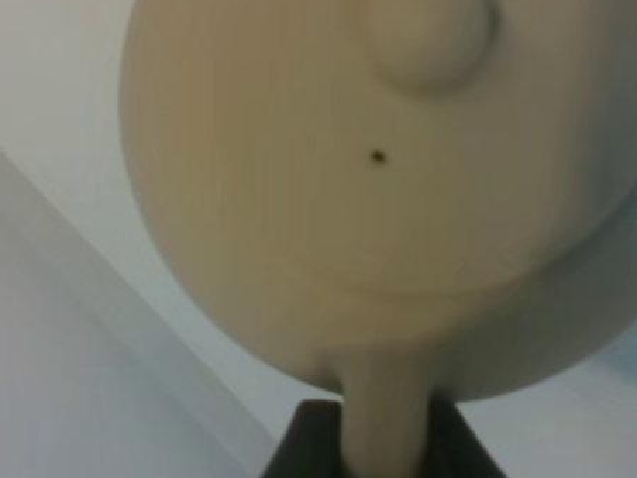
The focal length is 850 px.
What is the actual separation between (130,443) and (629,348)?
24.3 centimetres

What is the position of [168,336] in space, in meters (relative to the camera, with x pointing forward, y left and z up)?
(0.397, 0.068, -0.044)

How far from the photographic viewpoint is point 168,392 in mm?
405

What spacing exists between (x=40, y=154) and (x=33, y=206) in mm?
24

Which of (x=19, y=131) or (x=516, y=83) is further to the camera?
(x=19, y=131)

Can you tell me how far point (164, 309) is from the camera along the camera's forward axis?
1.283 ft

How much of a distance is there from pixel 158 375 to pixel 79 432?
0.043 metres

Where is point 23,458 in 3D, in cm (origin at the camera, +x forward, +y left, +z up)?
(39.7, 13.2, -9.9)

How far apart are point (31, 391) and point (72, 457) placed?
0.036 meters

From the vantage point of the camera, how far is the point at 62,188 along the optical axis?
401mm

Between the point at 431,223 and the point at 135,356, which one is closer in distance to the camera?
the point at 431,223

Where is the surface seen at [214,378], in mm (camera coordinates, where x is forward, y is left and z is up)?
(393, 47, -63)

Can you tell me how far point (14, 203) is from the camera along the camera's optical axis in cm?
40.7

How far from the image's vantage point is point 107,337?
409 millimetres

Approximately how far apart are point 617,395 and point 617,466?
1.22 inches

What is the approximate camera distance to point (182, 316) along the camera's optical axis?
38.4cm

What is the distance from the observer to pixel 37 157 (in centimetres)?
40.2

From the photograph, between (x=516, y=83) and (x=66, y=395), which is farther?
(x=66, y=395)

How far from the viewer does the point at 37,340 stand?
0.408m

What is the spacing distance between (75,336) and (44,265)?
0.119 ft

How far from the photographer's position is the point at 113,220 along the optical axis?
1.258 ft
